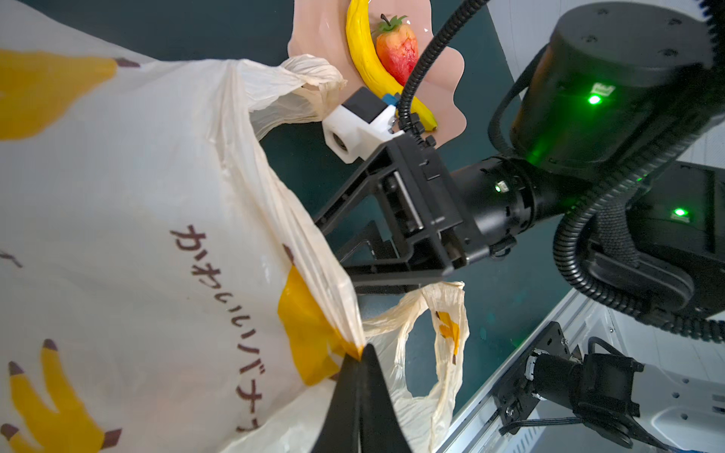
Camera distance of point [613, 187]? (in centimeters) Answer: 12.4cm
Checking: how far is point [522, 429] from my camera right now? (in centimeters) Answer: 39.5cm
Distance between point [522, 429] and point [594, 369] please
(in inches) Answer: 5.6in
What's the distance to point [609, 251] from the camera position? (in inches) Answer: 5.8in
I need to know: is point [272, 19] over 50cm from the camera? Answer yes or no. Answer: No
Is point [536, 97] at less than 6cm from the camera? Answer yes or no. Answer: No
